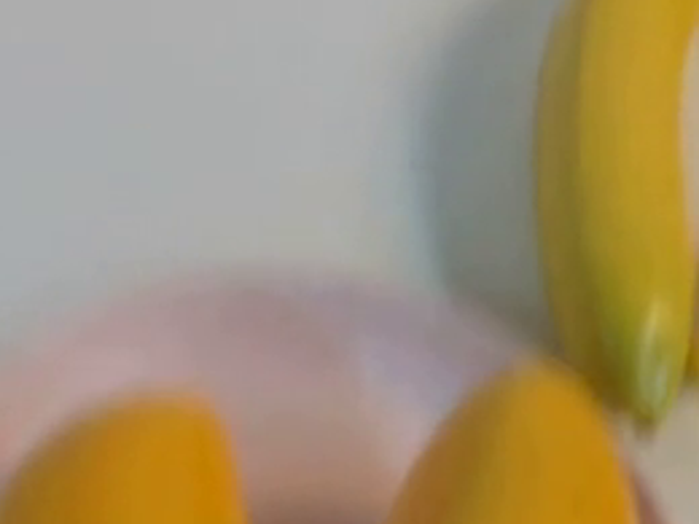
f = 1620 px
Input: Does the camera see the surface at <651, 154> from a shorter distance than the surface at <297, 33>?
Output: Yes
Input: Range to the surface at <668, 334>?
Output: Maybe 37.6 centimeters.
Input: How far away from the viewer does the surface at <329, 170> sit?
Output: About 44.8 centimeters from the camera.
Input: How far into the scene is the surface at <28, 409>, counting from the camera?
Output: Maybe 38.7 centimeters.
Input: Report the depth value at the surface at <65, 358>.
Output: Approximately 39.4 centimeters.
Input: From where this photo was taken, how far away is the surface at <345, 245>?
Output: Estimated at 43.3 centimeters.
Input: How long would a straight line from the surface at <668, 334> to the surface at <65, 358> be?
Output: Roughly 14.4 centimeters.
